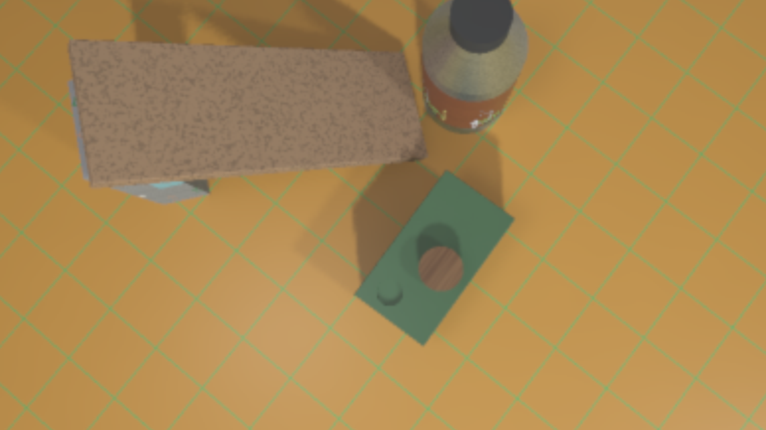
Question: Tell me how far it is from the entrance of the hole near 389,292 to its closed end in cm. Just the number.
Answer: 0.3

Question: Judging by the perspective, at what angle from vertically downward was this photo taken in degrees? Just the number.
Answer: 7

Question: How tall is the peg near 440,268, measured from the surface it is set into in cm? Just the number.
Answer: 1.1

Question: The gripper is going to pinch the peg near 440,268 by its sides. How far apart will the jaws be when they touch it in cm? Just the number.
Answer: 2.5

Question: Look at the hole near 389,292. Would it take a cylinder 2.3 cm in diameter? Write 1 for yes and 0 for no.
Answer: 0

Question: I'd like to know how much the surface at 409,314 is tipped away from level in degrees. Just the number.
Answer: 1

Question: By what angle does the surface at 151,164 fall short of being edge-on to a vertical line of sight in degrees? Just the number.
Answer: 55

